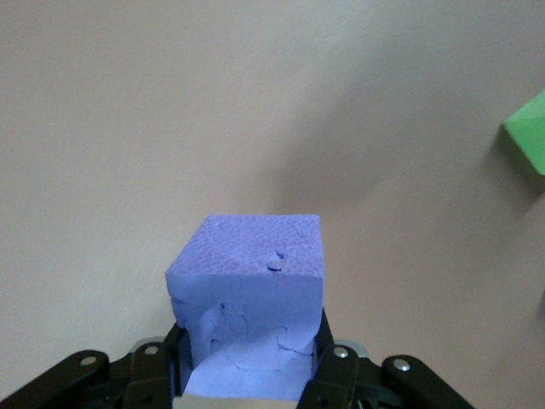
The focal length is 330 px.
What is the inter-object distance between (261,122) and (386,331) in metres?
0.22

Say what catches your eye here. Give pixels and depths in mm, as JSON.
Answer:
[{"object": "purple block", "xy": [249, 295], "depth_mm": 119}]

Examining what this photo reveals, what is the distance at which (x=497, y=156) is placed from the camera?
28.1 cm

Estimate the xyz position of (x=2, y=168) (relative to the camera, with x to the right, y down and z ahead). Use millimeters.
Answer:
(-217, -32, 260)

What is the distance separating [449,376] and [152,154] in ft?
1.10

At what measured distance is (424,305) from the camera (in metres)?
0.30

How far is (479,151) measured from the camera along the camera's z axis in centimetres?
27.9

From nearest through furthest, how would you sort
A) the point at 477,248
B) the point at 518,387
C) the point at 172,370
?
1. the point at 172,370
2. the point at 477,248
3. the point at 518,387

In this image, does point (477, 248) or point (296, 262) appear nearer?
point (296, 262)

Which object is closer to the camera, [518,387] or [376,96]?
[376,96]

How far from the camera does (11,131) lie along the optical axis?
256mm

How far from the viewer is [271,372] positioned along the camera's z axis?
131mm

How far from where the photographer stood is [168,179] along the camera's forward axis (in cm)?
26.9

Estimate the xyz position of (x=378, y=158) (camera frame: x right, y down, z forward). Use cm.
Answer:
(8.6, -4.2, 27.6)

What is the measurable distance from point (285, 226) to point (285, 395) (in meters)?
0.07

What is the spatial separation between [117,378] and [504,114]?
1.072ft

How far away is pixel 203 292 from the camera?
0.12m

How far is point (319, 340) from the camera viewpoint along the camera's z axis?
12.7cm
